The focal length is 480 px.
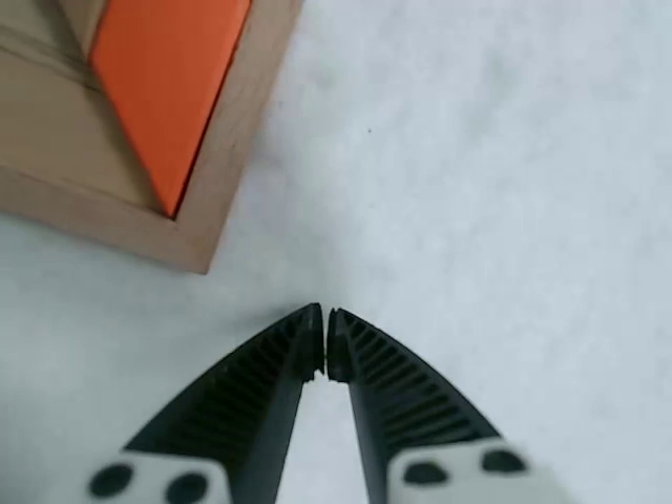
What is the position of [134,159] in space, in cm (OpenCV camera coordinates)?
(-4.3, -1.9, 10.5)

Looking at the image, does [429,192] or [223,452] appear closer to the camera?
[223,452]

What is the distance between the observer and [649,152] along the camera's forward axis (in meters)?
0.127

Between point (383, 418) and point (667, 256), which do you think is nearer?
point (383, 418)

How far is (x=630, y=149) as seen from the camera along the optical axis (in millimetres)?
126

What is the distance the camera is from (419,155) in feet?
0.387

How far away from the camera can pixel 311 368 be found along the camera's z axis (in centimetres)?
11.2

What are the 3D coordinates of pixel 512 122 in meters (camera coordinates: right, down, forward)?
(0.046, -0.031, 0.120)

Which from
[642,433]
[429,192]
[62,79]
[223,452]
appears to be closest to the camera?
[223,452]

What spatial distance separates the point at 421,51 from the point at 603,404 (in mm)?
114

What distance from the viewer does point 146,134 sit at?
9.8cm

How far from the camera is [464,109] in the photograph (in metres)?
0.117

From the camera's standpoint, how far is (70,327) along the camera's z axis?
114 millimetres

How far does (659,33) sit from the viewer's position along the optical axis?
0.121 meters

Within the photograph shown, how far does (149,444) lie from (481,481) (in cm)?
5.3

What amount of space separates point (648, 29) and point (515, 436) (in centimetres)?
11.5

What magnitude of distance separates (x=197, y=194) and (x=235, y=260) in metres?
0.021

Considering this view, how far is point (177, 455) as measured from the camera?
78 millimetres

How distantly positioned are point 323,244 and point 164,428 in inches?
2.18

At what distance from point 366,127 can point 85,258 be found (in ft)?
0.239

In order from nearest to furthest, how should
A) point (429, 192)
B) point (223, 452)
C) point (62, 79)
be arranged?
1. point (223, 452)
2. point (62, 79)
3. point (429, 192)

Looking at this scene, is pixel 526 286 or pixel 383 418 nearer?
pixel 383 418

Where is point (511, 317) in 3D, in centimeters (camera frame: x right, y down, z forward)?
(5.0, 2.0, 13.2)
